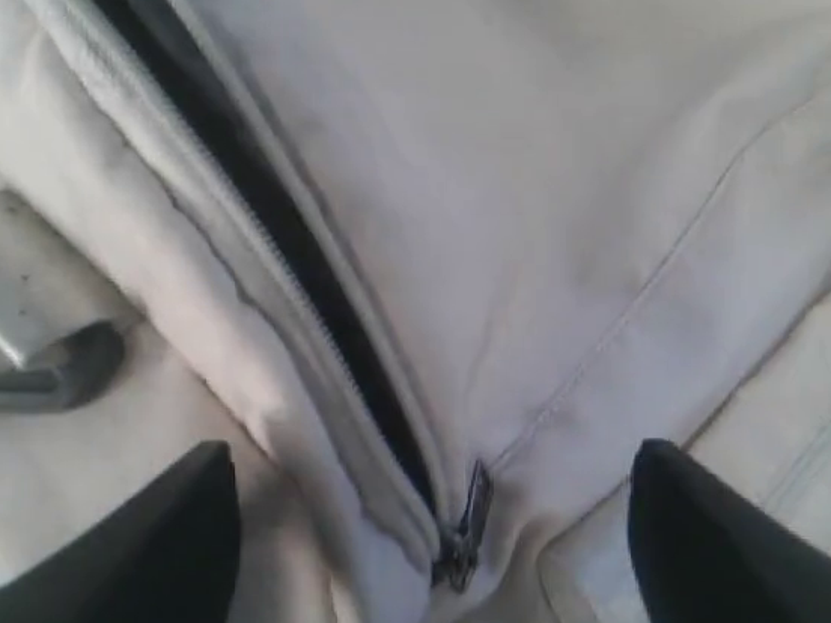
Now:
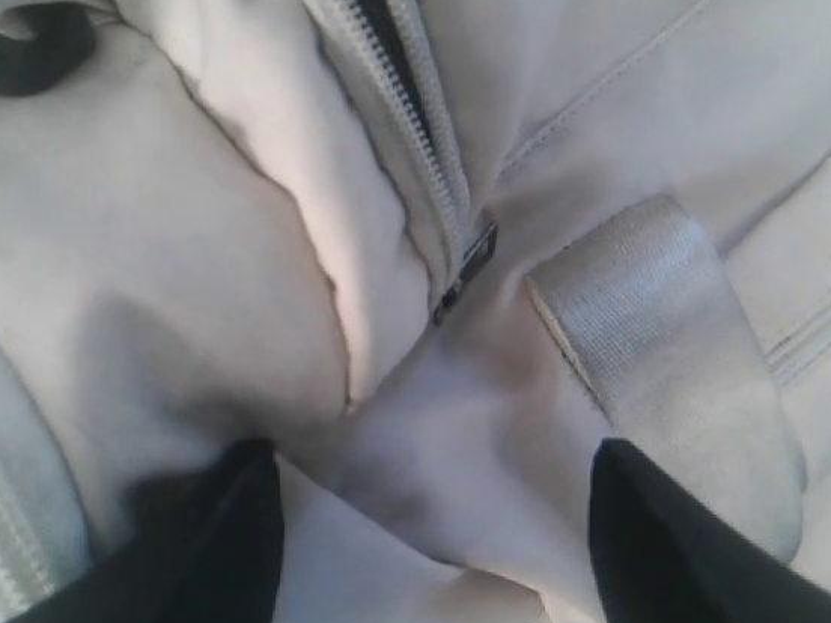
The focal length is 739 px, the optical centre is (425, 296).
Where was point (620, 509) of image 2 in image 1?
on the gripper
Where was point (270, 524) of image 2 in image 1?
on the gripper
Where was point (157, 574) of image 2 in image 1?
on the gripper
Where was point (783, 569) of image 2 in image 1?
on the gripper
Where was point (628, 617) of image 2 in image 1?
on the gripper
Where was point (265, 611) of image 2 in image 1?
on the gripper
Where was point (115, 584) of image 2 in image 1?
on the gripper
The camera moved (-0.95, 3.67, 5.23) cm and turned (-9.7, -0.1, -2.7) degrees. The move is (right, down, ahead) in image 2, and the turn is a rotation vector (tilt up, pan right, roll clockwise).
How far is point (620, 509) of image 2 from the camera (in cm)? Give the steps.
Match in image 1: it moves with the camera, so can't triangulate
Depth by eye ≈ 10.5 cm
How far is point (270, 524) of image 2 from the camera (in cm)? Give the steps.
Match in image 1: it moves with the camera, so can't triangulate
Depth by eye ≈ 11.4 cm
